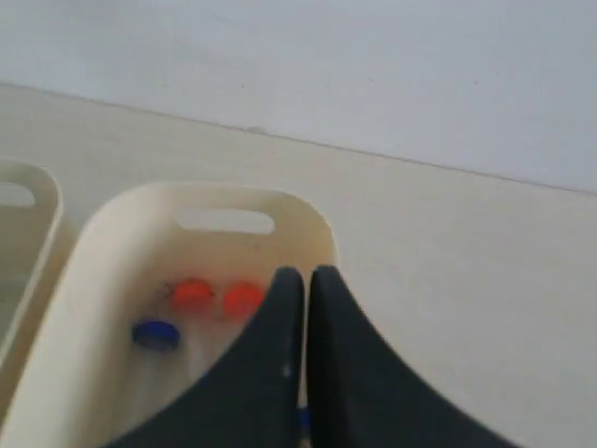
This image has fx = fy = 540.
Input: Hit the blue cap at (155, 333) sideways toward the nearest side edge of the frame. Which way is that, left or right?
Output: Left
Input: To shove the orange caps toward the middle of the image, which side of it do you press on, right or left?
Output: Left
